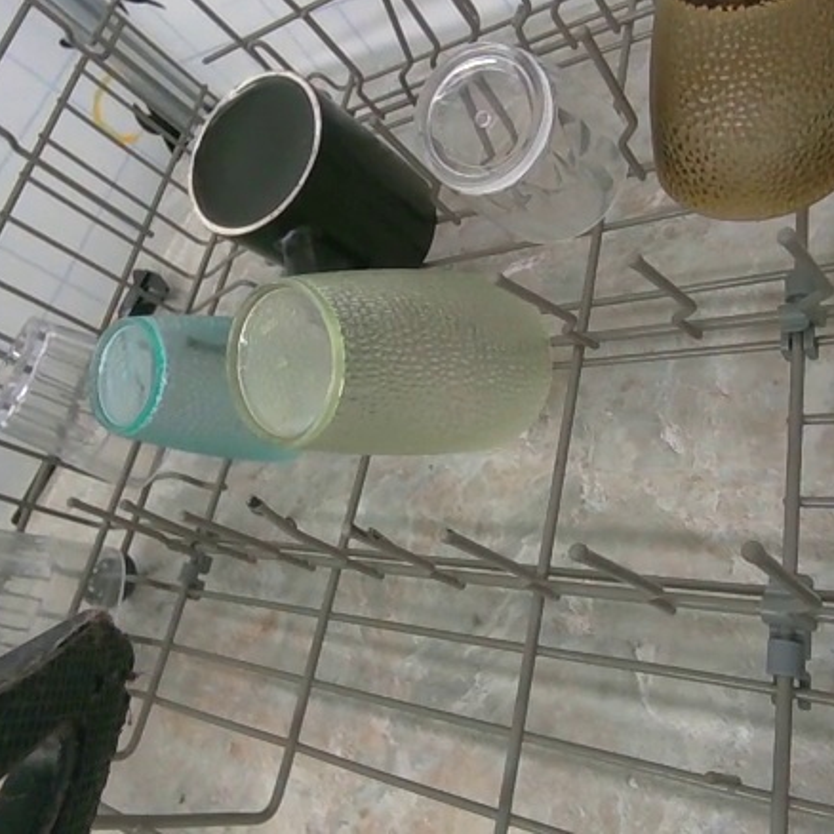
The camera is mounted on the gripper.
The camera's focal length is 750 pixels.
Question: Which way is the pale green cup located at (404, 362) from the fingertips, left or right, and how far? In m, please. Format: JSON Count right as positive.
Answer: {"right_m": -0.026}

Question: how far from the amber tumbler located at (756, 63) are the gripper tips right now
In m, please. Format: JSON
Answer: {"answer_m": 0.196}

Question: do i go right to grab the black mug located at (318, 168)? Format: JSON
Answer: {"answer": false}

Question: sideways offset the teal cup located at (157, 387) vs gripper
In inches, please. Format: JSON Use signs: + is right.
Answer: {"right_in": -5.5}

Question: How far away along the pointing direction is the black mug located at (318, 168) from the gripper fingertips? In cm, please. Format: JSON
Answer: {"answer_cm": 25.5}

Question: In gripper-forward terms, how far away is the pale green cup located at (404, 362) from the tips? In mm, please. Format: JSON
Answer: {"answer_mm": 160}

